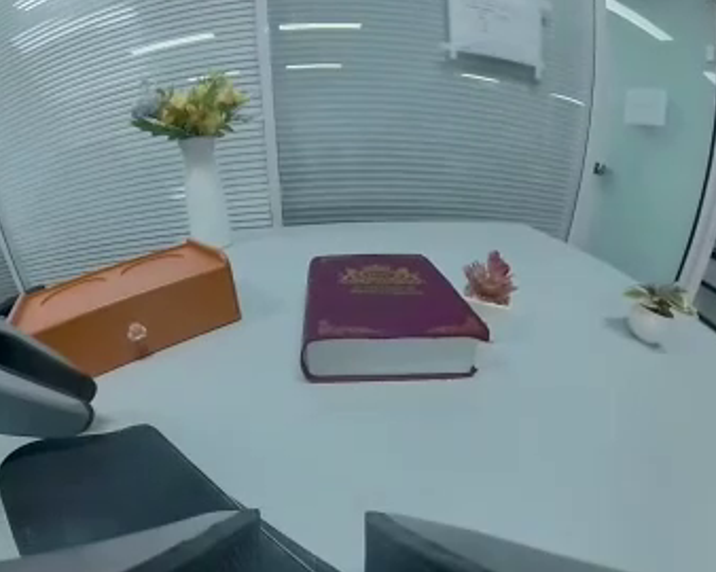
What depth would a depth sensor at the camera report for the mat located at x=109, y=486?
Approx. 14.1 cm.
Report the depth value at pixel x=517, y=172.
Approx. 111.4 cm.
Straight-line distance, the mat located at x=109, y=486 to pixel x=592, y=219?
Approx. 170.1 cm.
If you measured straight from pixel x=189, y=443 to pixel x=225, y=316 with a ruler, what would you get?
Approx. 18.1 cm.
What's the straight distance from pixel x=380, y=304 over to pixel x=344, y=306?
Approx. 3.5 cm.
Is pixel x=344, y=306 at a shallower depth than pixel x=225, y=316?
Yep.
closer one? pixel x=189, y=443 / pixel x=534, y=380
Pixel x=189, y=443.
